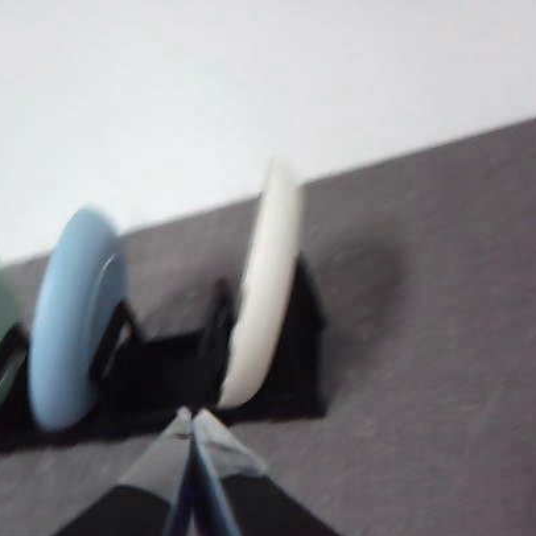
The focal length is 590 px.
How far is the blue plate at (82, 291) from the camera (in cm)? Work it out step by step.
Actual size ~ 18.2 cm
Edge pixels: (45, 431), (103, 216)
Apparent size = sqrt((103 - 45)**2 + (431 - 216)**2) = 223 px
Distance from the camera = focal length * actual size / apparent size = 590 * 18.2 / 223 = 48.2 cm
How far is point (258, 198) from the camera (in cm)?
79.3
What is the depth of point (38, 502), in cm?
51.3
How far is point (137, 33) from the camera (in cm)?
71.6
